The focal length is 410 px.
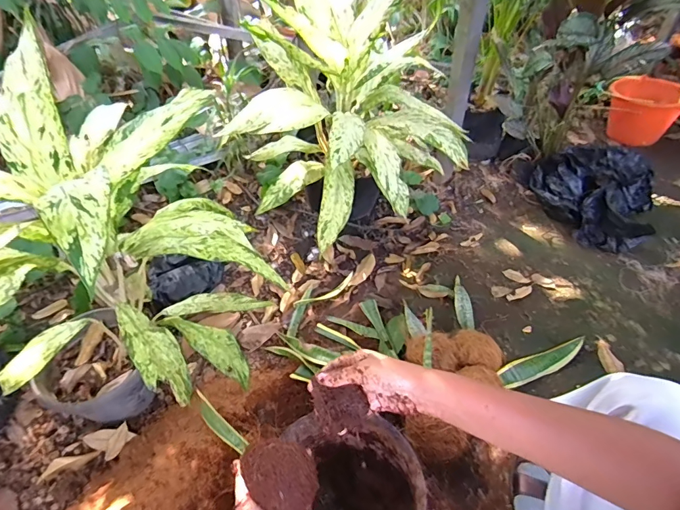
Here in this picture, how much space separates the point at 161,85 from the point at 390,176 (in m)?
1.041

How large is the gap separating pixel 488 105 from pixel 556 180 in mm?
343

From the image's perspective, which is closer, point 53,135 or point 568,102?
point 53,135

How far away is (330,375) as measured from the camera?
1.541ft

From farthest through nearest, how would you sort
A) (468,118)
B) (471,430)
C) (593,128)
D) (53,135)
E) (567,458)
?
(593,128)
(468,118)
(53,135)
(471,430)
(567,458)

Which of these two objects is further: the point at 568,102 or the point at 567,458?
the point at 568,102

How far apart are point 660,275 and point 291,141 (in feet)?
3.553

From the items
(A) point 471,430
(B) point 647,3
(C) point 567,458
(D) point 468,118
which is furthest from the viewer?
(D) point 468,118

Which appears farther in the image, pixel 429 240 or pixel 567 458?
pixel 429 240

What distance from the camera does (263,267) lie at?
789mm

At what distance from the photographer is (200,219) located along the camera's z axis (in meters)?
0.682

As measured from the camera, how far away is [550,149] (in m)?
1.446

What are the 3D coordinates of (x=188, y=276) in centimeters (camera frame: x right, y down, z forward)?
(-39.6, 5.6, 107.8)

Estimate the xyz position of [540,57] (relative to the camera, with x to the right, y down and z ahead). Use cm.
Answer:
(61.1, -60.3, 126.1)

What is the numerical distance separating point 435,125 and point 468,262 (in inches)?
18.00

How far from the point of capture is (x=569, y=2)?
1057 mm

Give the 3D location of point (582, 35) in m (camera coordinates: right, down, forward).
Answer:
(0.600, -0.541, 1.019)

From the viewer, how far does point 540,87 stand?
51.92 inches

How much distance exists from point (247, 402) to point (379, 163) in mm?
628

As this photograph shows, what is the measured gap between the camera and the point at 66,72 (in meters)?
1.429

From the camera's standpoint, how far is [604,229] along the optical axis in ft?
3.947

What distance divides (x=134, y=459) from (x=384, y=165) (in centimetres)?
80.2

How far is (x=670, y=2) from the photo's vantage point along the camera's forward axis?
1105mm
